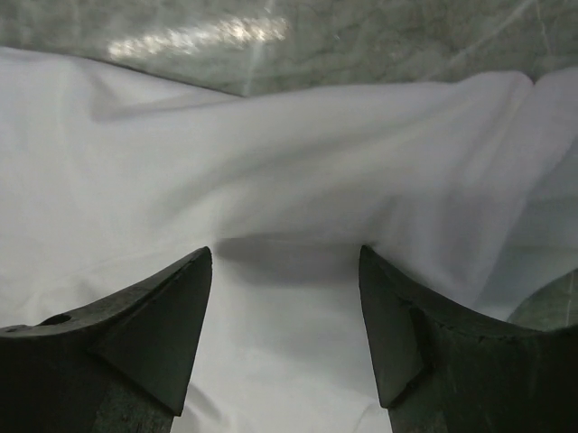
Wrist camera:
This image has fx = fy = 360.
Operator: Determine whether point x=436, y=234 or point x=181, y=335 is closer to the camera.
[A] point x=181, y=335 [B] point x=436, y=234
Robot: A
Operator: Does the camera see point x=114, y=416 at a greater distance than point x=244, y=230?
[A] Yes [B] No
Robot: B
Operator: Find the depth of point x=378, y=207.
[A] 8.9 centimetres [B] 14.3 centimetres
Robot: B
